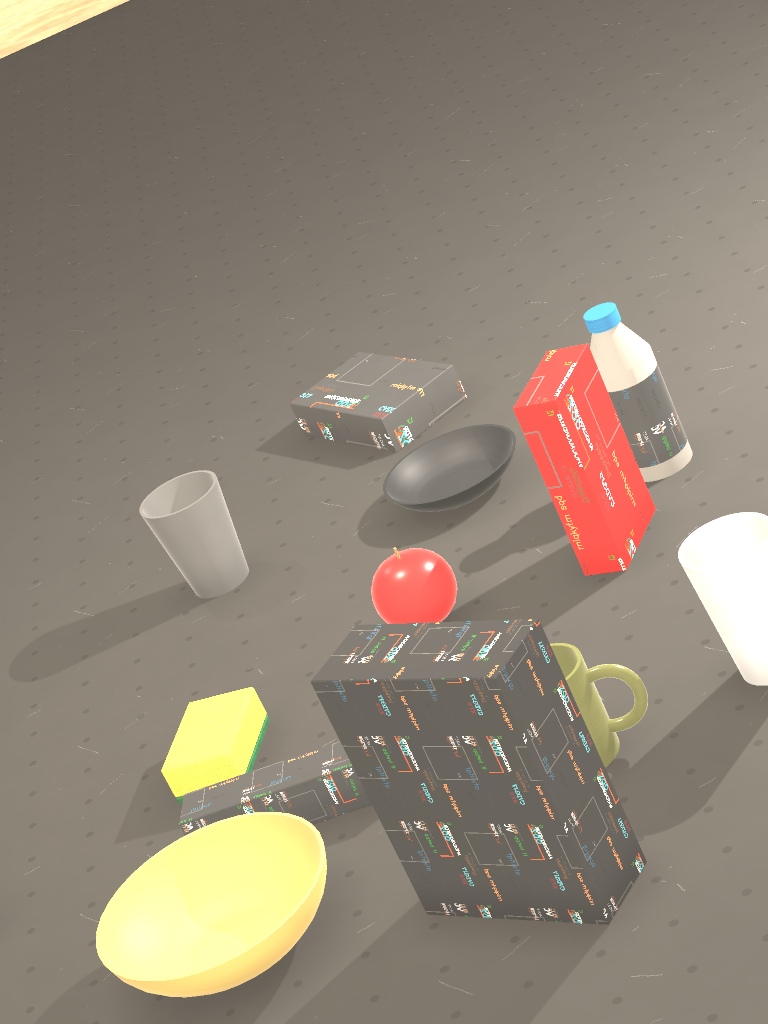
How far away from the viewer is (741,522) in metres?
1.82

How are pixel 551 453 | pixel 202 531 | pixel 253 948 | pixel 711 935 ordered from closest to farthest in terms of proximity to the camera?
pixel 711 935
pixel 253 948
pixel 551 453
pixel 202 531

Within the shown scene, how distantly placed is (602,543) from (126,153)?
1866mm

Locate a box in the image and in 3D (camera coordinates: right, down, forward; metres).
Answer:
(585, 459), at (0.165, -0.043, 2.014)

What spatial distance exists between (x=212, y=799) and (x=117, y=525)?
2.224 feet

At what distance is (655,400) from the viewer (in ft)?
7.01

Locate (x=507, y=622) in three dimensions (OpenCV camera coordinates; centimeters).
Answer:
(8.2, 7.3, 162.1)

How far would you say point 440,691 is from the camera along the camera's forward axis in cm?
160.0

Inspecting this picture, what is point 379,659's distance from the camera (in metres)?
1.65

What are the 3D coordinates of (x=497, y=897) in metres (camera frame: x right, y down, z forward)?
(0.079, 0.267, 1.698)

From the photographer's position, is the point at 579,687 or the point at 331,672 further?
the point at 579,687

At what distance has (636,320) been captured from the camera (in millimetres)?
2472

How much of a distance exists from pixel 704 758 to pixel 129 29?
9.538 feet

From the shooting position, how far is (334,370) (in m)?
2.57

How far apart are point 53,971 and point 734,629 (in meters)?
0.58

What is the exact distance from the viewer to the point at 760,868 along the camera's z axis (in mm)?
1645

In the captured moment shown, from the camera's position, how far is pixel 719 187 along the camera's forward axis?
2681mm

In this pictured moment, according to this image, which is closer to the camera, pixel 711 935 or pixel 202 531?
pixel 711 935
